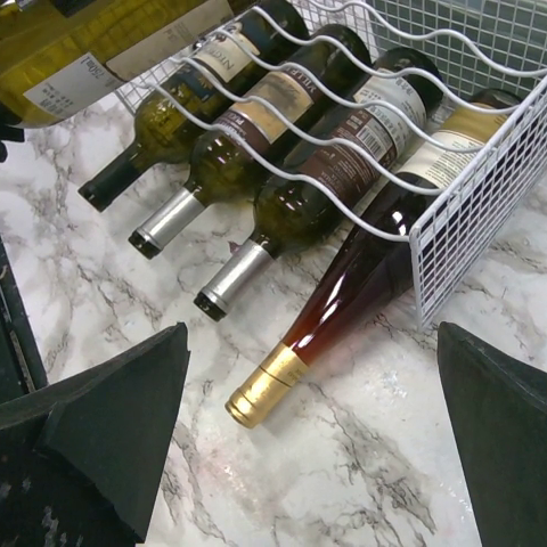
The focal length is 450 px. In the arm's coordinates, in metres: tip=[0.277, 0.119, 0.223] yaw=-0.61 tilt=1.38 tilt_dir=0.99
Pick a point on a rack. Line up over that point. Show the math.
Rack: at (531, 48)
Spot straight below the gripper: (368, 439)
Error right in the picture: about 0.144 m
Error up in the picture: about 0.247 m
Picture right, in the arm's axes = (cos(yaw), sin(yaw)) = (cos(-0.61), sin(-0.61)) = (0.820, -0.573)
Picture up, in the arm's axes = (-sin(yaw), cos(yaw)) = (0.573, 0.820)
Move = error right * picture right + error up * picture up = 0.144 * (0.820, -0.573) + 0.247 * (0.573, 0.820) = (0.260, 0.120) m
Goal = tip + move = (0.277, 0.119) + (0.260, 0.120) = (0.537, 0.239) m
Length of the move = sqrt(0.260^2 + 0.120^2) = 0.286 m
Already lined up (within 0.02 m)? 0.286 >= 0.02, so no
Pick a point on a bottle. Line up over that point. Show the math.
Bottle: at (225, 173)
Spot straight below the gripper: (368, 439)
Error right in the picture: about -0.111 m
Error up in the picture: about 0.219 m
Picture right, in the arm's axes = (cos(yaw), sin(yaw)) = (cos(-0.61), sin(-0.61)) = (0.820, -0.573)
Picture up, in the arm's axes = (-sin(yaw), cos(yaw)) = (0.573, 0.820)
Move = error right * picture right + error up * picture up = -0.111 * (0.820, -0.573) + 0.219 * (0.573, 0.820) = (0.034, 0.243) m
Goal = tip + move = (0.277, 0.119) + (0.034, 0.243) = (0.311, 0.362) m
Length of the move = sqrt(0.034^2 + 0.243^2) = 0.245 m
Already lined up (within 0.02 m)? 0.245 >= 0.02, so no
